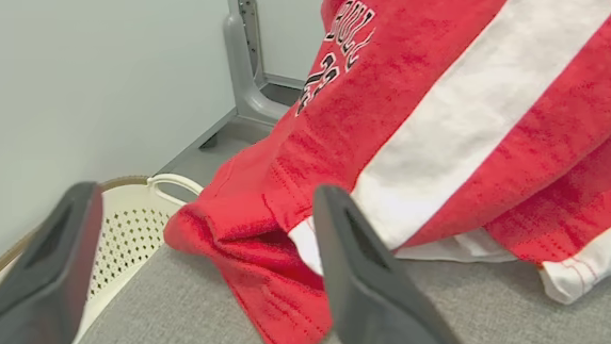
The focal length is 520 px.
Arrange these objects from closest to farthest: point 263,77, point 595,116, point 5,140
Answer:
point 595,116 → point 5,140 → point 263,77

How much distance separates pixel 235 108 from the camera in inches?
37.43

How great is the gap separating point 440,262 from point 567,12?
12.0 cm

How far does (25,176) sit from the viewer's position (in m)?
0.597

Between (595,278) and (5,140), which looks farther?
(5,140)

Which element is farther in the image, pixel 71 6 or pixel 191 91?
pixel 191 91

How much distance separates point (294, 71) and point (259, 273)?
0.786 meters

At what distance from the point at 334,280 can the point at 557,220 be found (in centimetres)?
18.5

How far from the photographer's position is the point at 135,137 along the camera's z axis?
0.754 metres

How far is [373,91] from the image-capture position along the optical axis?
0.242m

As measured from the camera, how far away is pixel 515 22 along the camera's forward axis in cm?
22.9

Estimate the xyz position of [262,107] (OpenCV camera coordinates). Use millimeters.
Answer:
(-76, -116, 929)

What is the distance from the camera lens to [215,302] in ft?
0.858

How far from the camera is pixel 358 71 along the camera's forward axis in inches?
9.65

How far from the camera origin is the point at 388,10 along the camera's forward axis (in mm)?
243

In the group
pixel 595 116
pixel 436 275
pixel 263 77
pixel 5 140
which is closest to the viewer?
pixel 595 116

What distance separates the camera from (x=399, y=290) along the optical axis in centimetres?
8.5

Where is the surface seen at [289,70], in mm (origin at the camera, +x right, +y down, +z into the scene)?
(-32, -192, 998)

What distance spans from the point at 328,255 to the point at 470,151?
15.1 cm

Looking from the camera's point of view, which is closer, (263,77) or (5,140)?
(5,140)

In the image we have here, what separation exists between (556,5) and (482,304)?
128 millimetres

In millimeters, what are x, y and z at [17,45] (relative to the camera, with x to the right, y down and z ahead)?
(-327, -148, 545)

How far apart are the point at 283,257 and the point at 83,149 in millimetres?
515
